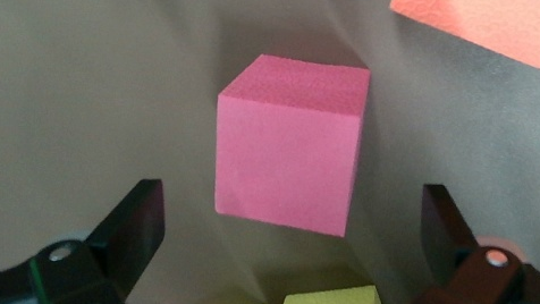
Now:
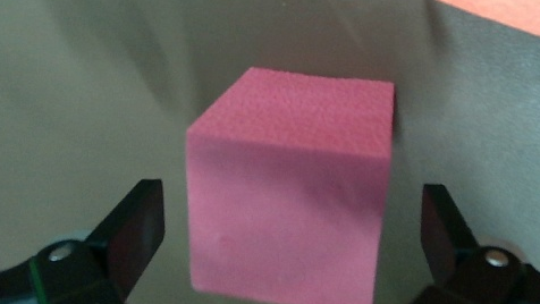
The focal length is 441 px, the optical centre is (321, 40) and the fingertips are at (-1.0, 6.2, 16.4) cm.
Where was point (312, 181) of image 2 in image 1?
[306, 134]
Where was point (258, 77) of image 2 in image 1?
[267, 61]
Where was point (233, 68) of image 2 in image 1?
[248, 54]
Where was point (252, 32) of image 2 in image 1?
[264, 27]
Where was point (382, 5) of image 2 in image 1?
[363, 12]
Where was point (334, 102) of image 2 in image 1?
[323, 81]
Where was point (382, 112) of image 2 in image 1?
[359, 89]
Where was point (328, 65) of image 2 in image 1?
[321, 54]
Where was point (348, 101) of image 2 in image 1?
[334, 80]
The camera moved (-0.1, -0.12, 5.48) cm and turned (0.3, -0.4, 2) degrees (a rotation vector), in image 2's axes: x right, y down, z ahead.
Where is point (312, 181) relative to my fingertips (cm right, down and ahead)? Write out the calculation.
Match in image 1: (306, 134)
Lens distortion: small
With the camera's turn undone = (306, 134) rotated by (-0.3, 0.4, -2) degrees = (312, 137)
Disparity in y = 137 - 181 = -44 px
Pixels from centre = 137 - 40 = 97 px
Depth = (focal length * move down - pixels from centre * move ahead) / disparity = (441 * (-0.12) - 97 * 5.48) / (-44) = (-52.92 - 531.56) / (-44) = -584.48 / (-44) = 13.3 cm
Right of the camera = (x - centre x) * depth / focal length = (312 - 321) * 13.3 / 441 = -0.3 cm
Down from the camera = (y - centre y) * depth / focal length = (181 - 40) * 13.3 / 441 = 4.3 cm
Offset = (right, down, depth) - fingertips = (-0.3, 4.3, 13.3) - (-1.0, 6.2, 16.4) = (0.7, -1.9, -3.1) cm
Between the fingers? no
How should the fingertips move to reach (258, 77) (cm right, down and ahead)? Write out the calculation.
Match in image 1: (267, 61)
Lens distortion: small
With the camera's turn undone = (267, 61) rotated by (-0.3, 0.4, -2) degrees = (271, 65)
Disparity in x = 271 - 258 = 13 px
Pixels from centre = 271 - 321 = -50 px
Depth = (focal length * move right - pixels from centre * move ahead) / disparity = (441 * (-0.1) - (-50) * 5.48) / 13 = (-44.1 - (-274)) / 13 = 229.9 / 13 = 17.7 cm
Right of the camera = (x - centre x) * depth / focal length = (258 - 321) * 17.7 / 441 = -2.5 cm
Down from the camera = (y - centre y) * depth / focal length = (77 - 40) * 17.7 / 441 = 1.5 cm
Offset = (right, down, depth) - fingertips = (-2.5, 1.5, 17.7) - (-1.0, 6.2, 16.4) = (-1.5, -4.7, 1.3) cm
Between the fingers? no
